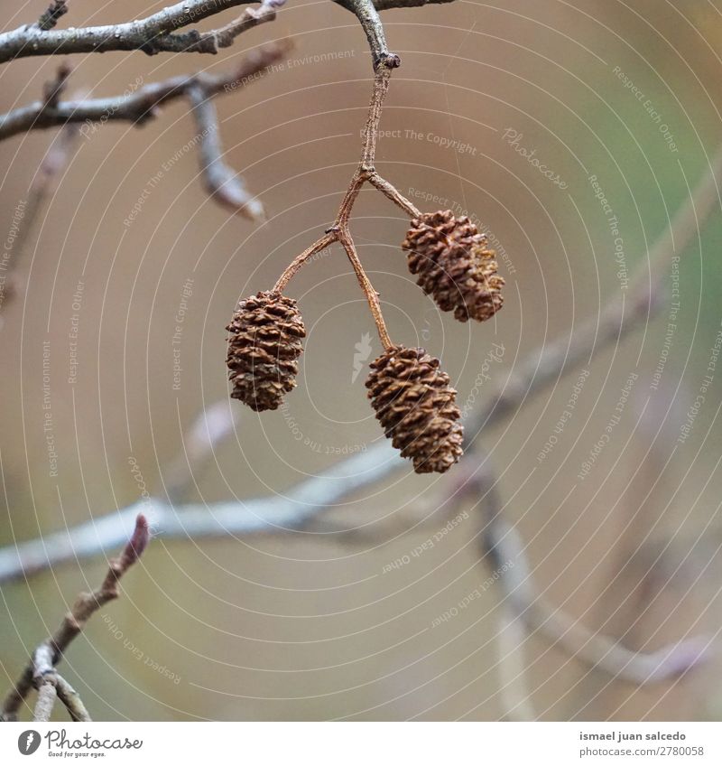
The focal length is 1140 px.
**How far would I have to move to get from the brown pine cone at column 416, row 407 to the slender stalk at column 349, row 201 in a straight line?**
2.6 centimeters

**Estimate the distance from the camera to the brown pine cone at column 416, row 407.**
13.8 centimeters

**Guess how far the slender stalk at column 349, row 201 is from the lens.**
13.8 centimeters

